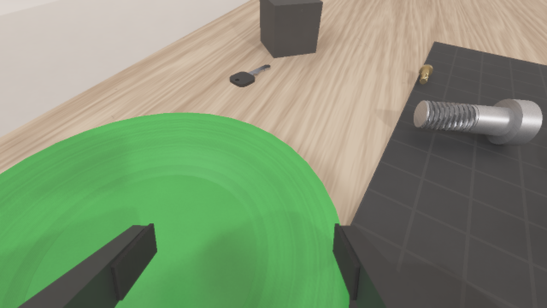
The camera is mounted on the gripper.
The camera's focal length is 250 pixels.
### At what distance from the camera does the bolt seen at 483,120 appear in m? Leave out the unit.
0.161

### Who is nearer to the camera, the plate seen at 200,207 or the spot at 359,168?
plate seen at 200,207

### Find the depth of the block seen at 290,26. Answer in m. Leave out the unit.
0.251

